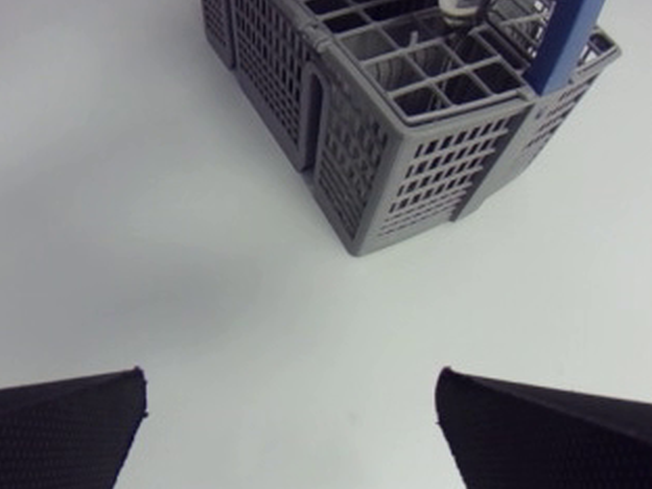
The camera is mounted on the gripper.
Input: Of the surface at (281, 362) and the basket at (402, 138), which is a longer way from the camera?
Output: the surface at (281, 362)
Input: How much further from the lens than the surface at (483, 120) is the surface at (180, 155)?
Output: 0.122 meters
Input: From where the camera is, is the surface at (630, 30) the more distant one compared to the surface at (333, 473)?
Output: yes
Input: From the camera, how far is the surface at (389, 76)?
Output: 0.173 meters
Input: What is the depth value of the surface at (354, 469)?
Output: 0.217 meters
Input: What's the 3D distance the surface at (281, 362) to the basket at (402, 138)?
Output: 0.134 meters
